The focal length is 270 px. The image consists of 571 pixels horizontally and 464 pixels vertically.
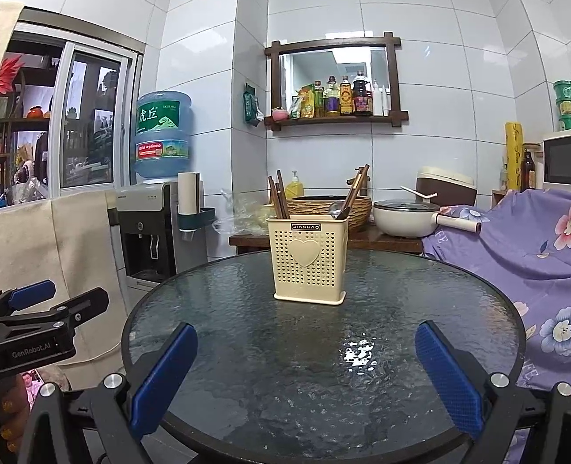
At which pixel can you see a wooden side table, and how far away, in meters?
[383, 241], 0.961 meters

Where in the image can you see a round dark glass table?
[438,312]

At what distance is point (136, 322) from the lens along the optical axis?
0.42m

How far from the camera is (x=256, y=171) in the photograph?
1.42 m

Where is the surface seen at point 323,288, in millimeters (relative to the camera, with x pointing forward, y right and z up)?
(482, 68, -102)

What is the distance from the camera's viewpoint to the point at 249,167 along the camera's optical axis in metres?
1.34

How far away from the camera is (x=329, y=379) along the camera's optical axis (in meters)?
0.28

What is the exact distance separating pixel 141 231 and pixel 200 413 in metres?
0.99

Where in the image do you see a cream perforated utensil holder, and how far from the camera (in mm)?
[309,260], 478 mm

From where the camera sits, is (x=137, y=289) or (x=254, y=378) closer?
(x=254, y=378)

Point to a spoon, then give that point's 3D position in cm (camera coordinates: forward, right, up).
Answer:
[336,210], at (51.9, 9.9, 4.1)

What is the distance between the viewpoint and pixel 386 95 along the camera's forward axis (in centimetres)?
123.9

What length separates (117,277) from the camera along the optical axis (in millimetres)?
1094

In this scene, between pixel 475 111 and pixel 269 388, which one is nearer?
pixel 269 388

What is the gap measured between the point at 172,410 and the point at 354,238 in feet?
2.96

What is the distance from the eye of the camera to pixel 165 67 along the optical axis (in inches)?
47.25

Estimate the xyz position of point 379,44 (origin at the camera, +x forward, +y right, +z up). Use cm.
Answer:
(117.8, 49.2, 104.7)

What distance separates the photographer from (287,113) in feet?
4.46

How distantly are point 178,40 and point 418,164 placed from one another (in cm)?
149.0

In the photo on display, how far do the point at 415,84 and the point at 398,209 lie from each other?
0.81 m

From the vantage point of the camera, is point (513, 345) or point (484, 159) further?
point (484, 159)
